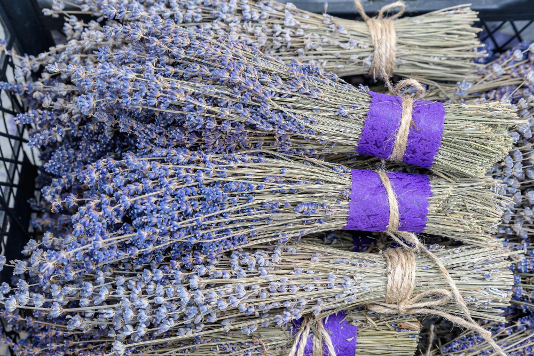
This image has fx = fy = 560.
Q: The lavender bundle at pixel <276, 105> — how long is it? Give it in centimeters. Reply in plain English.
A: around 30.3cm
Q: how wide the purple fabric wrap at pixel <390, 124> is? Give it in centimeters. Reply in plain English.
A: Something like 5.2cm.
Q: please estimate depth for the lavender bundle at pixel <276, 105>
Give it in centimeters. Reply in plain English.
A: 35.2cm from the camera.
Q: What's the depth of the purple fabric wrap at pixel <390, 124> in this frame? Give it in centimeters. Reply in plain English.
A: 37.0cm, roughly.
